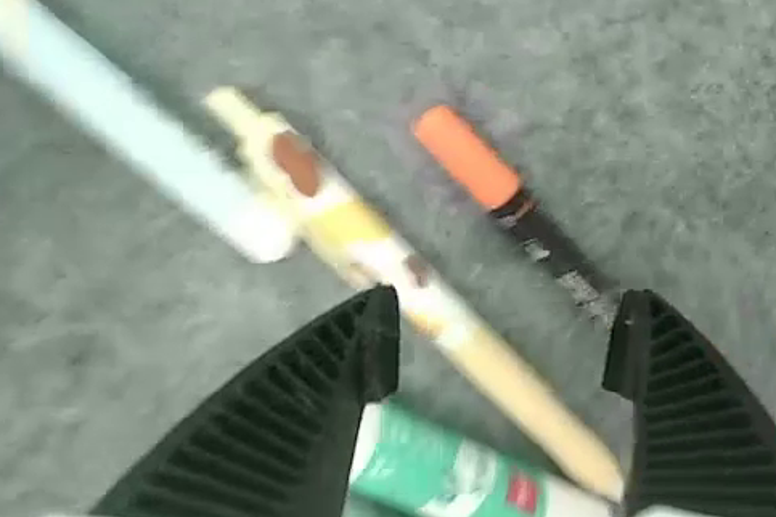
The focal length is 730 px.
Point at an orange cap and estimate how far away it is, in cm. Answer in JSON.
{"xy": [445, 134], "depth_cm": 17.6}
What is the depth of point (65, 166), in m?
0.161
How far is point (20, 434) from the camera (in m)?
0.175
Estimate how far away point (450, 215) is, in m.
0.182
